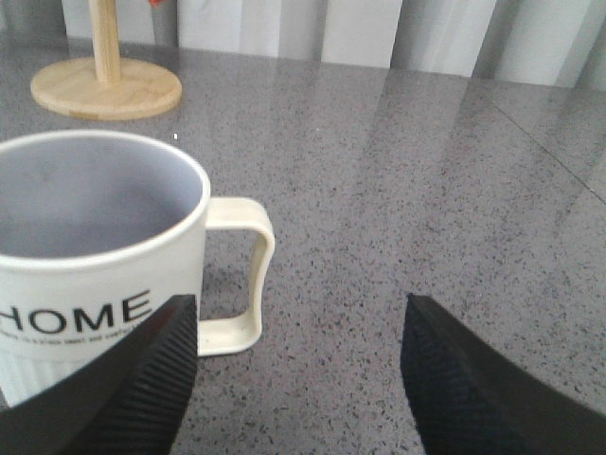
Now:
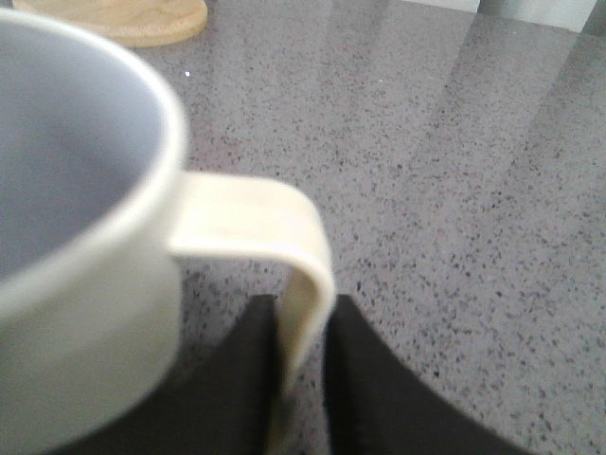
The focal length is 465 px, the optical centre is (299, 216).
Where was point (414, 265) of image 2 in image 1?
[346, 249]
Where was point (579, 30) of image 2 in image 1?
[469, 76]
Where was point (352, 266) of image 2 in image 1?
[307, 253]
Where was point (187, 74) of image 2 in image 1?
[176, 136]
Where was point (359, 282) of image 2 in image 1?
[312, 261]
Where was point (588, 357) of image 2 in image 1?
[453, 291]
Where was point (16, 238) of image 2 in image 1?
[119, 241]
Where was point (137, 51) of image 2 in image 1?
[135, 122]
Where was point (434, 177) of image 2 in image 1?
[358, 194]
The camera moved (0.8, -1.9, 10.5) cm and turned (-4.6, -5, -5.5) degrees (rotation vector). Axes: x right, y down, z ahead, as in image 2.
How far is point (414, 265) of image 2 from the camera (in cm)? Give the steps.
In image 1: (346, 249)
Lens distortion: small
With the camera's turn undone = (346, 249) rotated by (4.6, 5, 5.5) degrees = (386, 218)
Shift in y = 218 − 265 = -47 px
Pixels from centre = 218 − 216 = 2 px
Depth = (focal length × move down − pixels from centre × move ahead) / shift = (465 × (-1.9) − 2 × 10.5) / (-47) = (-883.5 − 21) / (-47) = -904.5 / (-47) = 19.2 cm
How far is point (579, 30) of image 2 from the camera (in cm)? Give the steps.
In image 1: (469, 76)
Lens distortion: small
With the camera's turn undone = (469, 76) rotated by (4.6, 5, 5.5) degrees = (538, 48)
Shift in x = 538 − 579 = -41 px
Pixels from centre = 538 − 299 = 239 px
Depth = (focal length × move right − pixels from centre × move ahead) / shift = (465 × 0.8 − 239 × 10.5) / (-41) = (372 − 2509.5) / (-41) = -2137.5 / (-41) = 52.1 cm
